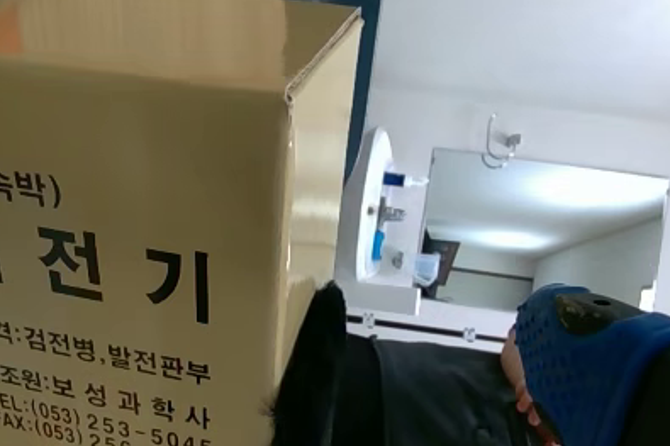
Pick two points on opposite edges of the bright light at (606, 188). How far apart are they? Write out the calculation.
True size: about 55.9 cm
Edge pixels: (528, 186), (665, 190)
Size in the image = sqrt((665 - 528)^2 + (190 - 186)^2) = 137 px
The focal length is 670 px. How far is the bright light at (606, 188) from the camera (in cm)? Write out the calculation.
Distance from the camera = focal length * true size / size in the image = 670 * 55.9 / 137 = 273.4 cm
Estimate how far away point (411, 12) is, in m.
2.250
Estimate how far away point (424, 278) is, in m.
2.985
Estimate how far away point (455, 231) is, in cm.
354.6
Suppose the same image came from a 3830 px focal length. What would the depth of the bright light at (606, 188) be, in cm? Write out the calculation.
Distance from the camera = focal length * true size / size in the image = 3830 * 55.9 / 137 = 1562.8 cm
